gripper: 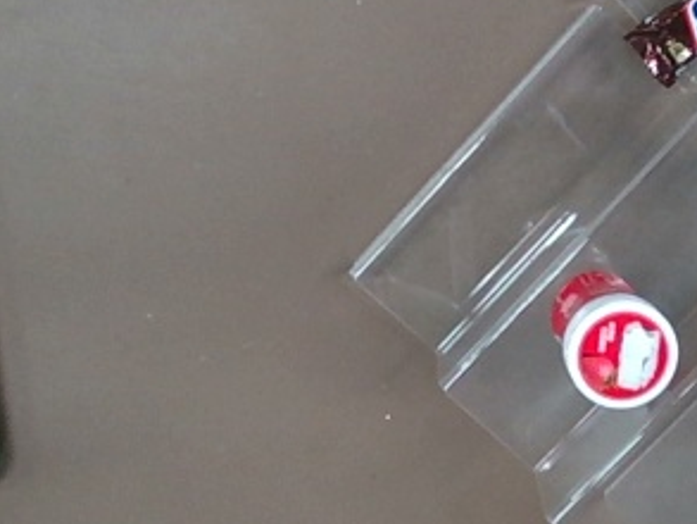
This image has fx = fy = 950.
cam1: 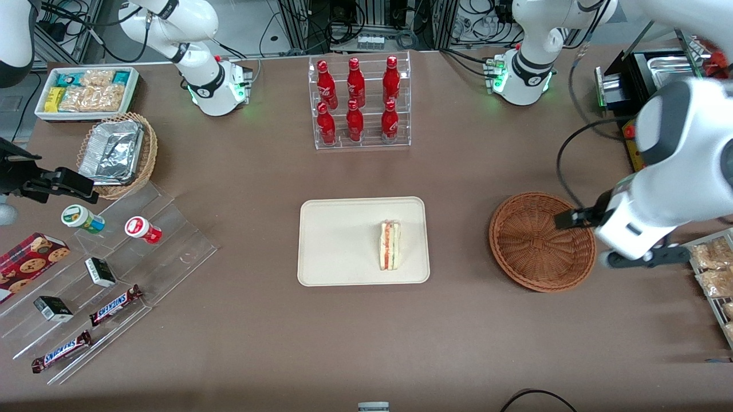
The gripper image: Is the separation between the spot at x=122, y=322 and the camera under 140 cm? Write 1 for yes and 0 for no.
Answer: 1
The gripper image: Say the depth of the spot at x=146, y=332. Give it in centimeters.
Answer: 64.7 cm
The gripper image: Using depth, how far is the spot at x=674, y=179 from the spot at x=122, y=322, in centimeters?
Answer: 37.1 cm
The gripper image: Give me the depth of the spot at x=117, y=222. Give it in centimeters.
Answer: 63.5 cm
